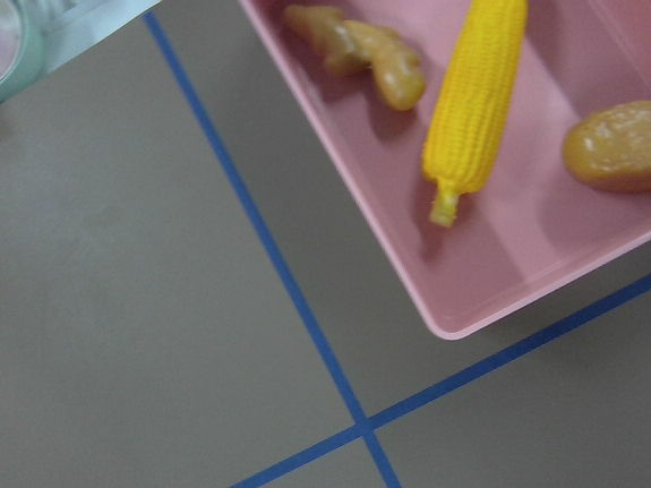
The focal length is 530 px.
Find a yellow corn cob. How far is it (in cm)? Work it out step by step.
Pixel: (473, 99)
Endpoints: (438, 99), (505, 118)
Apparent size = √((505 - 438)² + (118 - 99)²) = 70 px
Actual size ≈ 4.8 cm
Depth = focal length × actual size / apparent size = 530 × 4.8 / 70 = 36.3 cm
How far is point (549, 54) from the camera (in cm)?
39.9
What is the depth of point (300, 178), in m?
0.42
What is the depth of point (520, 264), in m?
0.39
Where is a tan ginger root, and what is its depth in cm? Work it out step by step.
Pixel: (351, 45)
Endpoints: (340, 75), (369, 24)
Apparent size = √((369 - 340)² + (75 - 24)²) = 59 px
Actual size ≈ 4.3 cm
Depth = focal length × actual size / apparent size = 530 × 4.3 / 59 = 38.6 cm
